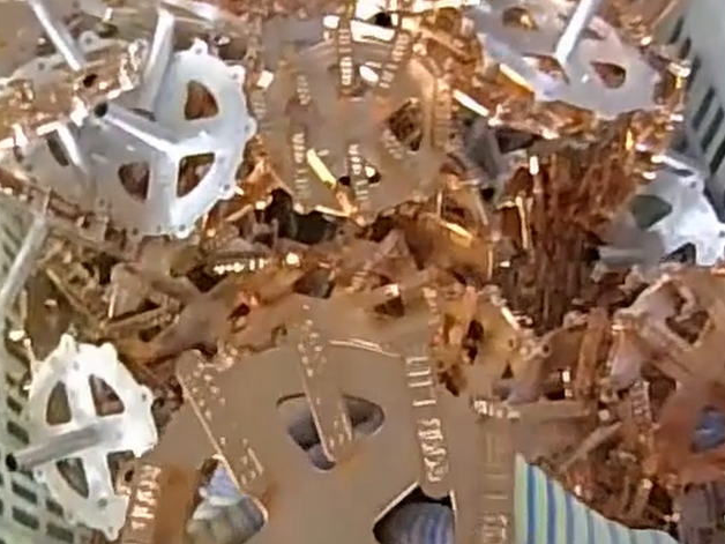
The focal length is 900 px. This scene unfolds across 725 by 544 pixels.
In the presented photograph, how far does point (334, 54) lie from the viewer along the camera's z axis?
0.62 metres

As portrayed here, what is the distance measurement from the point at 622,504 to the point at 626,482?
0.042ft

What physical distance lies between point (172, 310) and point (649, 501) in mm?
343

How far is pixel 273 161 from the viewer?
1.942 feet

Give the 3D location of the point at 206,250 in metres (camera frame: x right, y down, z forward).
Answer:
(-0.110, -0.015, 0.629)

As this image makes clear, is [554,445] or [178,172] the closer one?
[554,445]

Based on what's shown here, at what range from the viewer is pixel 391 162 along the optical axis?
1.910 ft

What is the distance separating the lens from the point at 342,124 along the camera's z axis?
601 millimetres

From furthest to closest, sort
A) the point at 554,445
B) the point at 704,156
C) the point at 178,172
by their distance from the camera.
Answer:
the point at 704,156, the point at 178,172, the point at 554,445

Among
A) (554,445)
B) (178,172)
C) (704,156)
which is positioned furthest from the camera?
(704,156)

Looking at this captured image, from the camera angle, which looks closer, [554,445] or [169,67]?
[554,445]

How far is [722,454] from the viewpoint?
57.0 cm

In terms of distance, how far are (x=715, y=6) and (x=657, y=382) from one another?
268 mm

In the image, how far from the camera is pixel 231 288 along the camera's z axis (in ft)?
2.12

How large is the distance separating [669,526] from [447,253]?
0.734ft

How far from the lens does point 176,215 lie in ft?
1.95

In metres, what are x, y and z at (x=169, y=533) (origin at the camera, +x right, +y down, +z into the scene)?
(-0.068, 0.091, 0.313)

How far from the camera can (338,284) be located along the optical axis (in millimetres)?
637

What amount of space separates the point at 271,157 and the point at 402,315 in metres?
0.14

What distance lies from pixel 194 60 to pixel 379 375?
364 millimetres

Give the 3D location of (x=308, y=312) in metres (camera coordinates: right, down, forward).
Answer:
(-0.038, 0.029, 0.636)

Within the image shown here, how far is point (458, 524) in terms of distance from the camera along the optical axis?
1.001 feet
